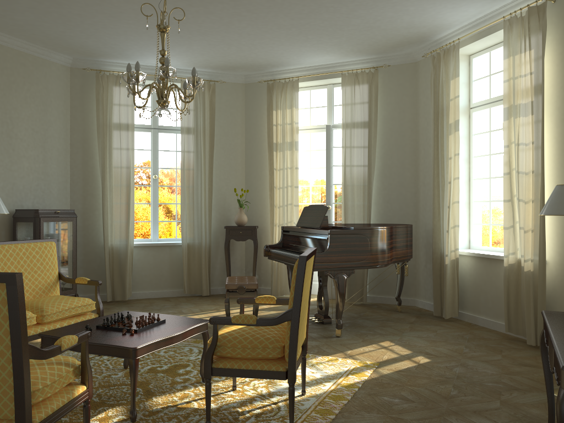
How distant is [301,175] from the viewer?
808 centimetres

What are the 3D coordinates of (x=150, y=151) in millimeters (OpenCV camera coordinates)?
(-2136, -980, 7941)

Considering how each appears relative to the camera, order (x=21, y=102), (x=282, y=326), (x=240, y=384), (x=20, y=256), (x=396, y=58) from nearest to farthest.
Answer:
(x=282, y=326), (x=240, y=384), (x=20, y=256), (x=21, y=102), (x=396, y=58)

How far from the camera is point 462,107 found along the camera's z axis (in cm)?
637

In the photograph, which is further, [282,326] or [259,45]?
[259,45]

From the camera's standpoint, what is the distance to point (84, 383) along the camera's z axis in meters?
2.68

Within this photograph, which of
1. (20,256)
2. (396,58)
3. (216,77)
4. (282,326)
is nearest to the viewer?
(282,326)

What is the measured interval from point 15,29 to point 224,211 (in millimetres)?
3821

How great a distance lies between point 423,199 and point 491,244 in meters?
1.15

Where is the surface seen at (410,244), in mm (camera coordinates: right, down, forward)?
(1618, 414, 6173)

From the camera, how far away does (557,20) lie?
483 cm

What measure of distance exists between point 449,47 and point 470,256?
259cm

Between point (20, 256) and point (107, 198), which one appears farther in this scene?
point (107, 198)

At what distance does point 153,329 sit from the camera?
3.55m

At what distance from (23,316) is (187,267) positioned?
223 inches

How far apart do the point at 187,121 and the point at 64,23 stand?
2315mm

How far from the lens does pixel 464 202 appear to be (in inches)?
251

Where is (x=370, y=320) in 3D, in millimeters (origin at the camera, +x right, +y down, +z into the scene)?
(1095, 1354, 6047)

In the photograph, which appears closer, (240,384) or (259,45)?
(240,384)

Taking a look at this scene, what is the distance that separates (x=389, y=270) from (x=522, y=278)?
7.59 ft

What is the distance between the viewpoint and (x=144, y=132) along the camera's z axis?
25.9ft

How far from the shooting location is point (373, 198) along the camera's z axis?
7250 millimetres

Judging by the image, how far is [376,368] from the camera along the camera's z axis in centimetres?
422
